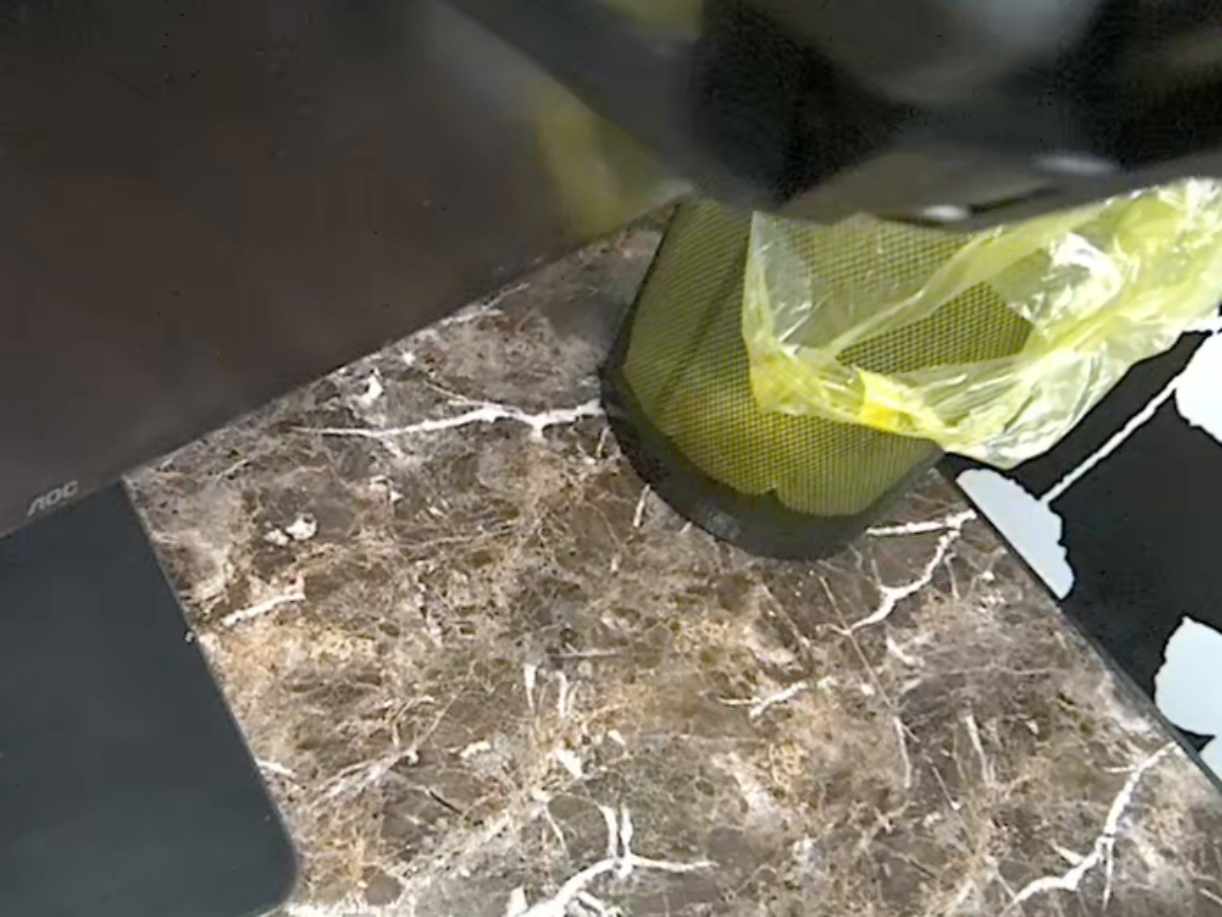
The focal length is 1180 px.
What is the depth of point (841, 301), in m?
0.522
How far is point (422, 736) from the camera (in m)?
0.517
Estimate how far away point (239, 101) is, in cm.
25.0
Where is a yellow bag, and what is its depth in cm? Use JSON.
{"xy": [945, 336], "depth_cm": 51.0}
